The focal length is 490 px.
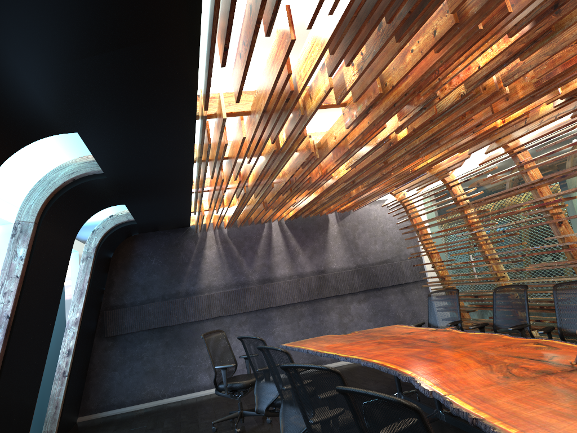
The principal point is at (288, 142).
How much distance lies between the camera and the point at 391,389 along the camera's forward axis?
7094mm

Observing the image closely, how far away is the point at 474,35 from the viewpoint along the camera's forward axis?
2.88m

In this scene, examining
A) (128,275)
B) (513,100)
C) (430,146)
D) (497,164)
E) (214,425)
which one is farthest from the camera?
(128,275)

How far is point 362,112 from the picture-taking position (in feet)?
12.9

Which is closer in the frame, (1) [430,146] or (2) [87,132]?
(2) [87,132]

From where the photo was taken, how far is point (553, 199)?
5900mm

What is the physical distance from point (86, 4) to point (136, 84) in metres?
0.90

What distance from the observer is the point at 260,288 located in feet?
31.8

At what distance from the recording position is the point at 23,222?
15.4ft

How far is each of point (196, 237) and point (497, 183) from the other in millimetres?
5670

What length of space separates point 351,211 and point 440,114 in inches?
250

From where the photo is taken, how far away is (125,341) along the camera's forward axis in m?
9.00

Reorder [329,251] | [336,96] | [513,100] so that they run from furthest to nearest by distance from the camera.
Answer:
[329,251] > [513,100] > [336,96]

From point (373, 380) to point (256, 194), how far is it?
372cm

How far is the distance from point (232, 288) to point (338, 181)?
392 centimetres

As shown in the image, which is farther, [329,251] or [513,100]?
[329,251]

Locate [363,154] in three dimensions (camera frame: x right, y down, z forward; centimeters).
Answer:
(83, 13, 544)

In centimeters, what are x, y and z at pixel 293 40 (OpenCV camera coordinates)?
(3, -53, 256)

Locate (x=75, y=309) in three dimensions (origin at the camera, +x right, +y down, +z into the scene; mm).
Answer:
(-3246, 2547, 7521)

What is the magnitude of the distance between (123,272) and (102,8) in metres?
8.04

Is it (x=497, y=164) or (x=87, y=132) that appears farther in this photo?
(x=497, y=164)

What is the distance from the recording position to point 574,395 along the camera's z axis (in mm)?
2902

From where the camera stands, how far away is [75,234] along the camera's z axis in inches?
245
